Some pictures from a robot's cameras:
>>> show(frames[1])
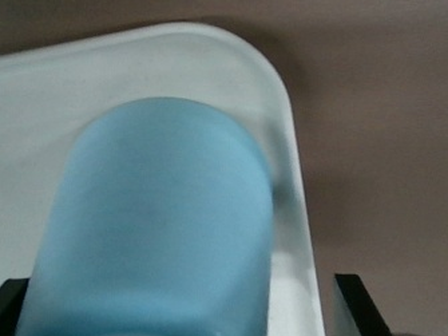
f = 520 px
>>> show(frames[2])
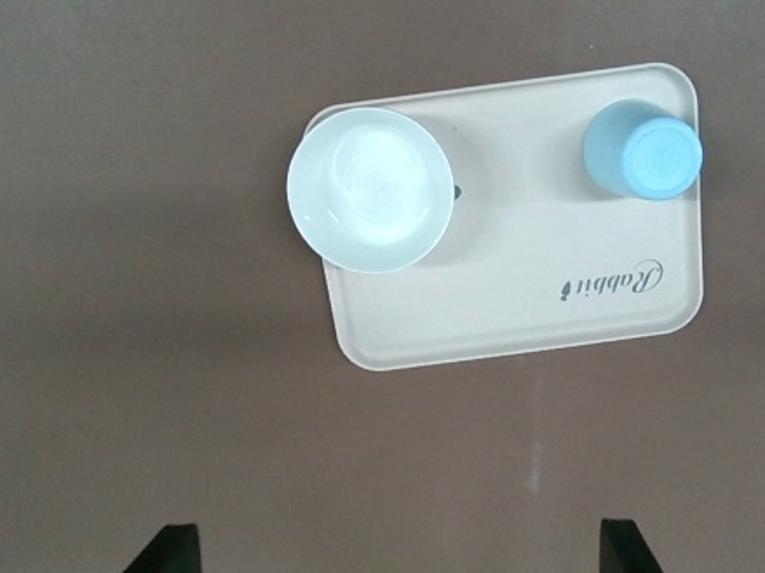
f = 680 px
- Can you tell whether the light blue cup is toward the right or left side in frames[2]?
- right
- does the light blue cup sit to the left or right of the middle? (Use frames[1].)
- left
